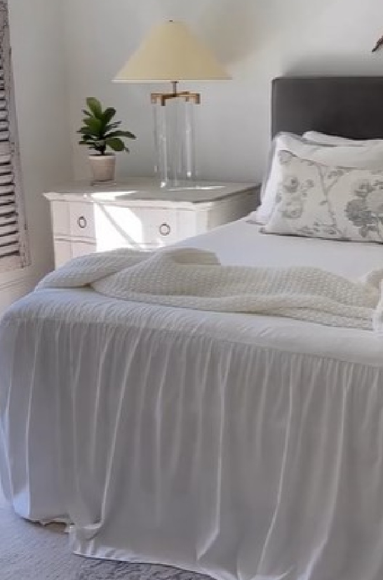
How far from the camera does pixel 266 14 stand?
459 centimetres

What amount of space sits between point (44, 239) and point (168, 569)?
2.85 meters

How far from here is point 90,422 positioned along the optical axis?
2.95 metres

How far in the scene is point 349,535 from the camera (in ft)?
8.37

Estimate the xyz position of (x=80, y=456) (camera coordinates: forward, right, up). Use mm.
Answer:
(2998, -334, -501)

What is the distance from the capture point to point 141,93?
510cm

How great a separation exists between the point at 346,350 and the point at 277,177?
158 cm

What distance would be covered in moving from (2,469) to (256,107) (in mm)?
2326

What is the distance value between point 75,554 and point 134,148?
9.08 ft

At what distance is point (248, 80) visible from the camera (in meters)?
4.74

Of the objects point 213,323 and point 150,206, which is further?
point 150,206

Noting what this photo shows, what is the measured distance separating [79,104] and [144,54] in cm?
97

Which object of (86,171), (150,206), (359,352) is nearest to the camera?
(359,352)

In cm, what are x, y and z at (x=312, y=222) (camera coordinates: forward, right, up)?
(374, 46, 26)

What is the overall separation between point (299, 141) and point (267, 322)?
1.68m

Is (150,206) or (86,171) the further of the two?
(86,171)

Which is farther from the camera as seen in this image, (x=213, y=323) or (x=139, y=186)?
(x=139, y=186)

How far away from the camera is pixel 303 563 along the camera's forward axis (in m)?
2.61

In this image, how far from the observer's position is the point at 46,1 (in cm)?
514

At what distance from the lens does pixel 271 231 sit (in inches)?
152

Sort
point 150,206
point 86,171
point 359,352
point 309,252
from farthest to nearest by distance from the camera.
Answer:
1. point 86,171
2. point 150,206
3. point 309,252
4. point 359,352

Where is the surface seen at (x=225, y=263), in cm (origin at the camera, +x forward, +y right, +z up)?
(341, 12, 9)

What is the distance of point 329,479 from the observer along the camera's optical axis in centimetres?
255
